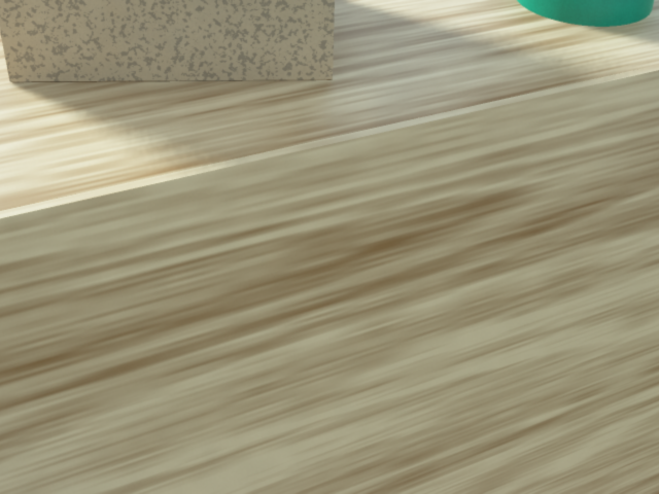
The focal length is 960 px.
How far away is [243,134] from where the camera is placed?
1.101 feet

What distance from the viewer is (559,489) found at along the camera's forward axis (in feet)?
1.777

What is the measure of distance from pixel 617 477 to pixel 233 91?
1.150 feet

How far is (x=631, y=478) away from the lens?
1.886 feet

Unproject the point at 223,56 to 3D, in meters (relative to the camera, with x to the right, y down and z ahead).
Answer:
(-0.040, -0.072, 0.361)

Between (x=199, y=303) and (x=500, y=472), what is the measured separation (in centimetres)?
23.2

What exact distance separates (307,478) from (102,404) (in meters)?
0.117

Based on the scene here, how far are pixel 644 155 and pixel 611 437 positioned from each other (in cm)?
19.4

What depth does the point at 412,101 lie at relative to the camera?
35.9 centimetres

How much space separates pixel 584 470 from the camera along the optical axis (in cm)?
54.3

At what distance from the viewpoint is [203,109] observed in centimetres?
34.9

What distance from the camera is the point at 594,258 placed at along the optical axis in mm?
437

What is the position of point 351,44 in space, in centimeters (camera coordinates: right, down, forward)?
(0.9, -8.4, 39.8)

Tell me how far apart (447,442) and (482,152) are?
0.163 m

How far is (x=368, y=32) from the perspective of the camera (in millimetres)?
409

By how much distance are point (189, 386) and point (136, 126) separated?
0.100 meters

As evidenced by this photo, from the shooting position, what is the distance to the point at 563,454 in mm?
522

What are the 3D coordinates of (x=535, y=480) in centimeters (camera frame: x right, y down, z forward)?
(11.3, 12.8, 52.4)
